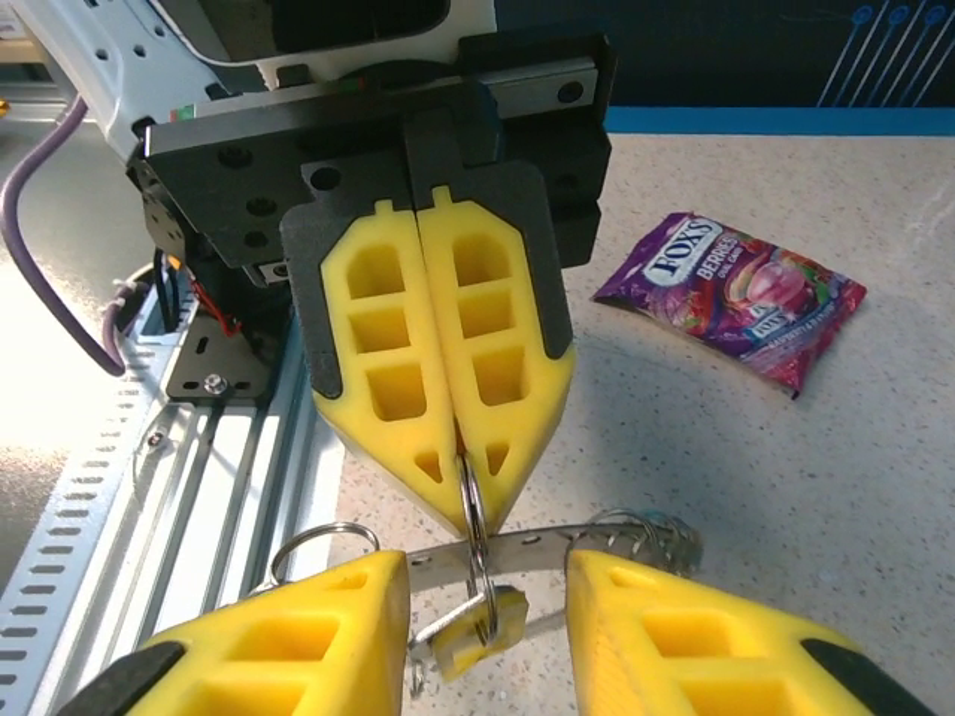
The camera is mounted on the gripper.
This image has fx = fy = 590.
### Which way, up or down in its own camera frame, should the end effector shift to point directly at the small yellow-headed key at (478, 619)?
down

### Checking: how far is the small yellow-headed key at (478, 619) from my camera right now (cm)? A rough figure will do. Digits only.
11

